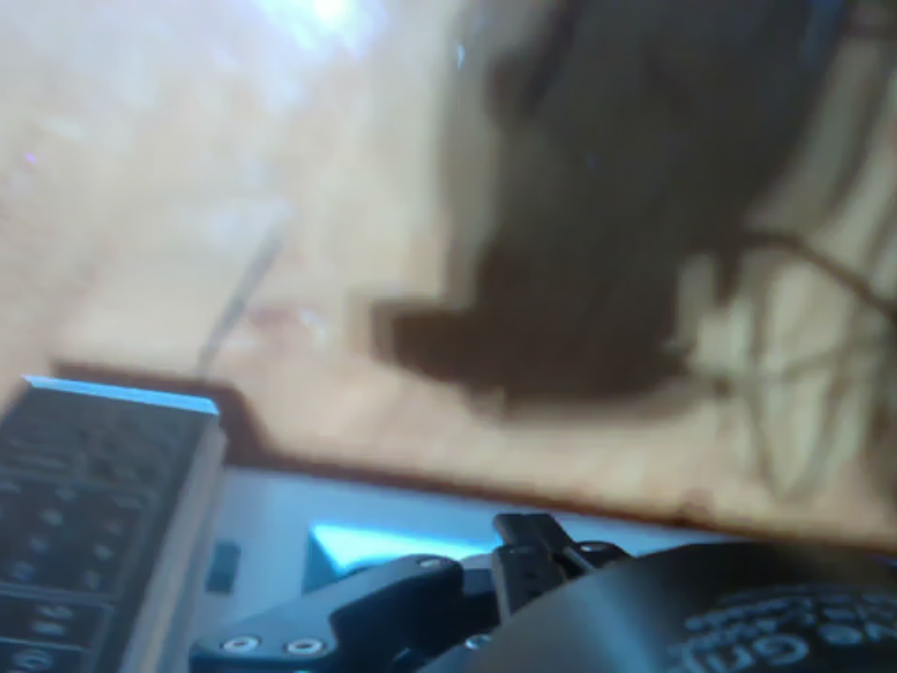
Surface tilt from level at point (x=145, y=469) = 89°
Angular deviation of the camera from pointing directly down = 25°
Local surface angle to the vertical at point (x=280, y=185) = 90°
